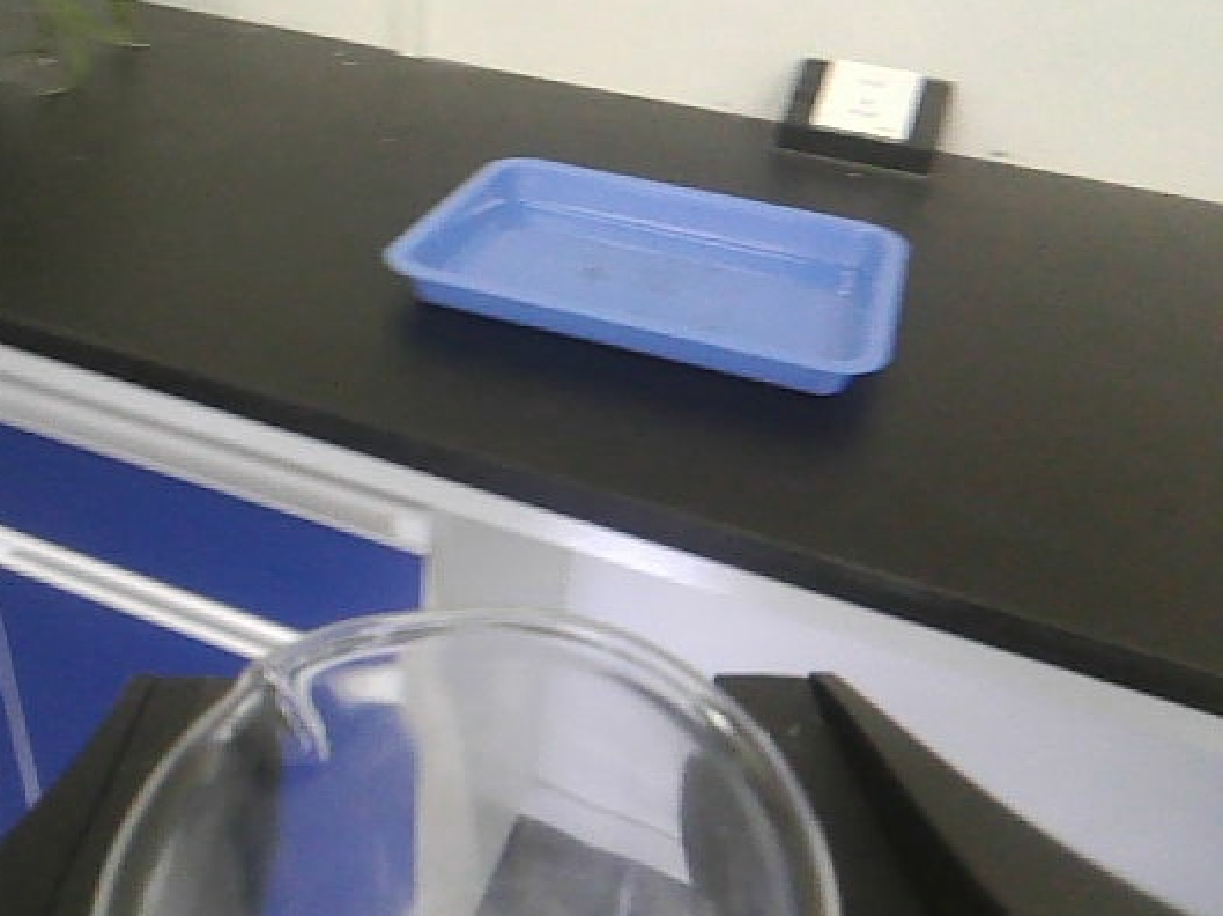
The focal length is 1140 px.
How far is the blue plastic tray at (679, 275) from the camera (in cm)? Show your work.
Actual size ≈ 33.3 cm
Opposite edges: (417, 223), (897, 319)
Apparent size = √((897 - 417)² + (319 - 223)²) = 490 px
Depth = focal length · actual size / apparent size = 1140 · 33.3 / 490 = 77.5 cm
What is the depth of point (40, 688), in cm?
98.3
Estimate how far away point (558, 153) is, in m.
1.056
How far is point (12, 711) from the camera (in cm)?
102.3
